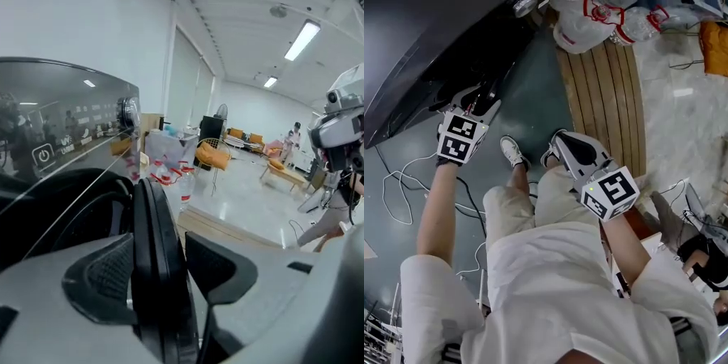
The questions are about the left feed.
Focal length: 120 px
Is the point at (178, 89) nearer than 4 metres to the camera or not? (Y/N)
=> Y.
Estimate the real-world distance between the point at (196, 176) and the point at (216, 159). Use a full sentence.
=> Going straight from the point at (196, 176) to the point at (216, 159) covers 0.70 metres.
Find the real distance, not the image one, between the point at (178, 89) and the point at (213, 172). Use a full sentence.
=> Measured in 3D, the distance from the point at (178, 89) to the point at (213, 172) is 1.87 metres.
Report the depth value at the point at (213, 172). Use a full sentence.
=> The depth of the point at (213, 172) is 2.66 metres.
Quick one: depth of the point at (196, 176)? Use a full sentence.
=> The point at (196, 176) is at a depth of 2.35 metres.
